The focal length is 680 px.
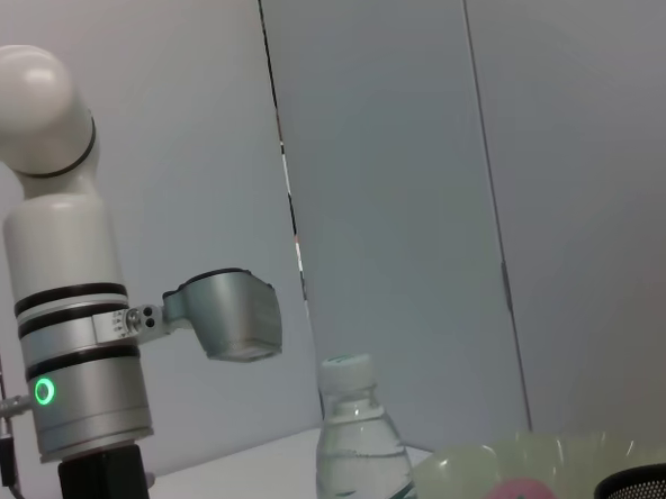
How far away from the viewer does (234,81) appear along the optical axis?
95.0 centimetres

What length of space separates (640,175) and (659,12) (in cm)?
11.7

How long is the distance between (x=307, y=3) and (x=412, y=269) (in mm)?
369

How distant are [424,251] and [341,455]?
1.249ft

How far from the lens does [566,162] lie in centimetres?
57.1

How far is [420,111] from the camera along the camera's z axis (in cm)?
71.8

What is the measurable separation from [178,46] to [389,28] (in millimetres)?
321

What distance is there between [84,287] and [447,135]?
1.420 feet

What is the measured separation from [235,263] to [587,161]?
0.523m

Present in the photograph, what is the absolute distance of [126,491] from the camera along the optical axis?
13.68 inches

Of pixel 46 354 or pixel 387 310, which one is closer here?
pixel 46 354

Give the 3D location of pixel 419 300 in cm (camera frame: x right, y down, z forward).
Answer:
(9.7, 5.8, 76.9)

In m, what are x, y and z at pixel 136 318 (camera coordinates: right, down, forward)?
(-0.104, 0.037, 0.364)

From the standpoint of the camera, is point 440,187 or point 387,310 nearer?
point 440,187

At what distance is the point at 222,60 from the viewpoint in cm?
94.2

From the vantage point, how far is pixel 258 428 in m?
0.947

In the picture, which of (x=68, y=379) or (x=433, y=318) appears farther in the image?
(x=433, y=318)

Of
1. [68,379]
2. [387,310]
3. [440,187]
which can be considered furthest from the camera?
[387,310]

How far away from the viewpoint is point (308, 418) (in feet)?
3.232

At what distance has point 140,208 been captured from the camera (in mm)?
880

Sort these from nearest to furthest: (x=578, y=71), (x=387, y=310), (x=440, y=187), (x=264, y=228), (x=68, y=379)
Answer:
(x=68, y=379)
(x=578, y=71)
(x=440, y=187)
(x=387, y=310)
(x=264, y=228)

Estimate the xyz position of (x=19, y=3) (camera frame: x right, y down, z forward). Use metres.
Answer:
(-0.372, -0.293, 0.821)

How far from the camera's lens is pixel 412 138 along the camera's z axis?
73.6 centimetres
